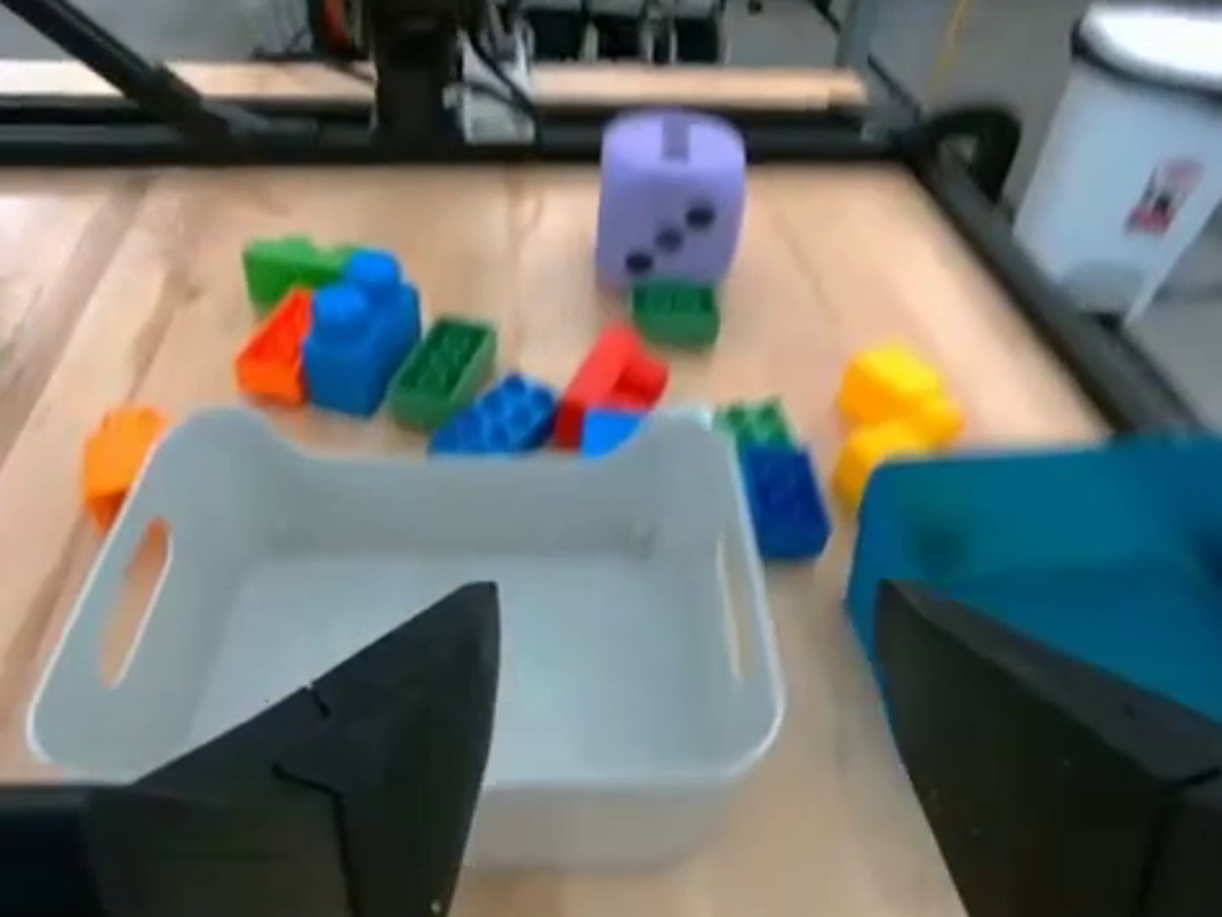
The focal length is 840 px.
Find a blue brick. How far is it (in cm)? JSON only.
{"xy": [781, 481], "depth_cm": 36.5}
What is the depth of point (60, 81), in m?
0.628
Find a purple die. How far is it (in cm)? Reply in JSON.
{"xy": [670, 156], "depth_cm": 44.9}
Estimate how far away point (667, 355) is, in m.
0.457
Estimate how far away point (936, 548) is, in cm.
34.8
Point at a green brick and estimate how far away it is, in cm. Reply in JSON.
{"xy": [440, 375], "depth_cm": 39.8}
